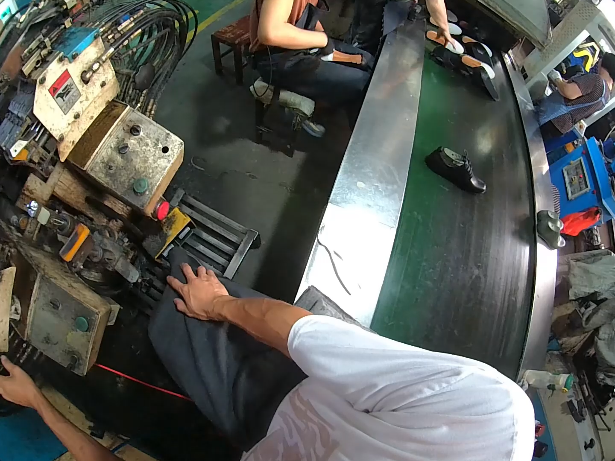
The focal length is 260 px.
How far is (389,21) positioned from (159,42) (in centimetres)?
115.7

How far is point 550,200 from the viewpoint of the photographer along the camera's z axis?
102.7cm

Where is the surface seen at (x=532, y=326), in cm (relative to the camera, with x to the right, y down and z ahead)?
(96.8, 42.7, 77.4)

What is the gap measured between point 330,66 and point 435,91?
0.52 metres

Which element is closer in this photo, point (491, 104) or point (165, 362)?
point (165, 362)

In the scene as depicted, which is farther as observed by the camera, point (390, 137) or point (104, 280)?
point (104, 280)

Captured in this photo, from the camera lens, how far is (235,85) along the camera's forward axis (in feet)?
5.57

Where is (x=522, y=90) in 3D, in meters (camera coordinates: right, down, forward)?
(1.669, -1.102, 1.322)

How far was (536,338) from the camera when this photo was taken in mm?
766

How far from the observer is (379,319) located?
73.1 centimetres

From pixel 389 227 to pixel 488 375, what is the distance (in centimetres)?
64.3

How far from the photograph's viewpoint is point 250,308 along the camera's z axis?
40.6cm

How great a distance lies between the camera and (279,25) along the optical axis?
2.058 feet

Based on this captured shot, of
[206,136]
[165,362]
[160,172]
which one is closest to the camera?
[165,362]

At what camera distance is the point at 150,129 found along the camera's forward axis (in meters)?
0.63

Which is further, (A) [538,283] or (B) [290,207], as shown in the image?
(B) [290,207]

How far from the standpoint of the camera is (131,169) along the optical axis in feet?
1.97

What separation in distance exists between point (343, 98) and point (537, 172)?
1.22 metres

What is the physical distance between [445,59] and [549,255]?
122.0cm

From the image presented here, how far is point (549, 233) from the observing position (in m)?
0.91

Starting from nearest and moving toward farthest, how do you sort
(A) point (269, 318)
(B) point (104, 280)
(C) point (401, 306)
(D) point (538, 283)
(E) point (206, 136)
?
1. (A) point (269, 318)
2. (C) point (401, 306)
3. (D) point (538, 283)
4. (B) point (104, 280)
5. (E) point (206, 136)

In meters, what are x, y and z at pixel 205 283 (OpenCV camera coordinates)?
(-0.228, 0.119, 0.550)

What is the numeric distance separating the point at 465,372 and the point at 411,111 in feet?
3.34
